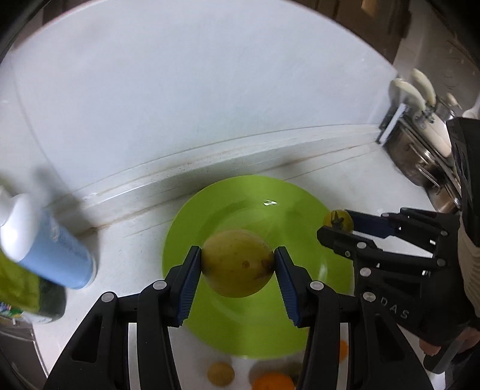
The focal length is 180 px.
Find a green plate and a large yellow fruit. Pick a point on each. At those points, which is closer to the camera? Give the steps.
Green plate: at (254, 327), depth ≈ 15.8 cm
Large yellow fruit: at (237, 259), depth ≈ 10.2 cm
Depths: 10.2 < 15.8
Answer: large yellow fruit
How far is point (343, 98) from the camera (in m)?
0.255
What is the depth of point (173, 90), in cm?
14.4
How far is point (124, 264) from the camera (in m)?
0.186
